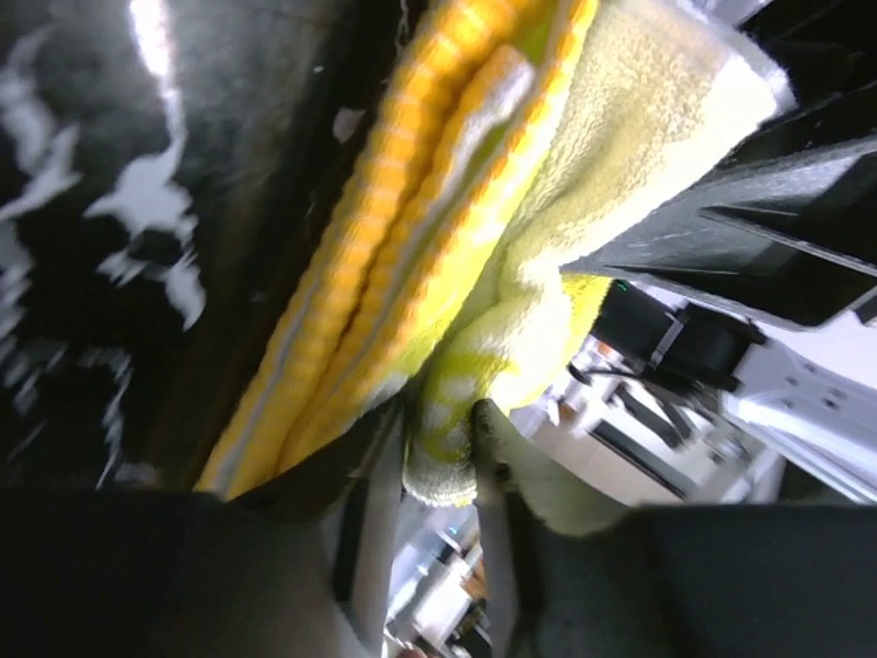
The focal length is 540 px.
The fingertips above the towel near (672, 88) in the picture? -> no
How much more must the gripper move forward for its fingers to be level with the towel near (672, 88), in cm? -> ~0.8 cm
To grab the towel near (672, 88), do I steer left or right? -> right
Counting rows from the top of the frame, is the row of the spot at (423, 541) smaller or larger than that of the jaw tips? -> larger
